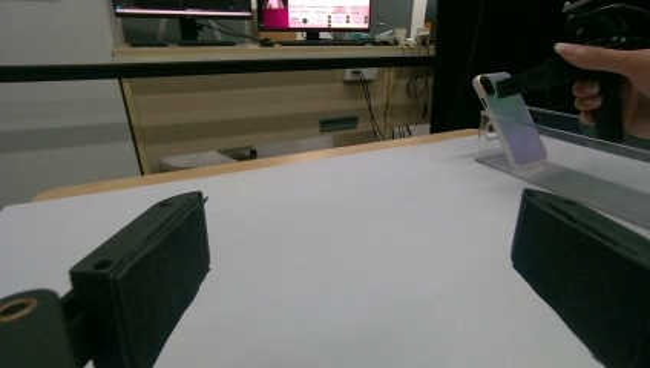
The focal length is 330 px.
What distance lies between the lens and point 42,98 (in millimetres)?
1134

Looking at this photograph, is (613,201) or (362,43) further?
(362,43)

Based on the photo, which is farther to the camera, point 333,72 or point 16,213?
point 333,72

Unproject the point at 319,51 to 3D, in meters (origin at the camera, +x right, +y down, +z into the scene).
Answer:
(-0.027, -0.584, 1.462)

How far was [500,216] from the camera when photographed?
0.339 metres

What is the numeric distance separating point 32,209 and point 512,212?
1.676 feet

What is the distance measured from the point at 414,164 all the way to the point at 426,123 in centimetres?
148.2

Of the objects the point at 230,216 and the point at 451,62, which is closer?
the point at 230,216

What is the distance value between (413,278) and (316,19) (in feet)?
5.908

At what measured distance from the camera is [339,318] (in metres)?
0.217

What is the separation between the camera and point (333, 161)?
49.3 cm

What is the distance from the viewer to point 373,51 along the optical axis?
1539mm

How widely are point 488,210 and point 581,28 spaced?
222mm

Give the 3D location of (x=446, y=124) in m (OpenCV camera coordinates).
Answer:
(0.569, -0.278, 1.562)

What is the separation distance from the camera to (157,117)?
4.377ft

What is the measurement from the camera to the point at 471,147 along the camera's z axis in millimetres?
554

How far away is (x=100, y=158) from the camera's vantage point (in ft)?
4.190

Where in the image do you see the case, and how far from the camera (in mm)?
(511,124), 434 mm
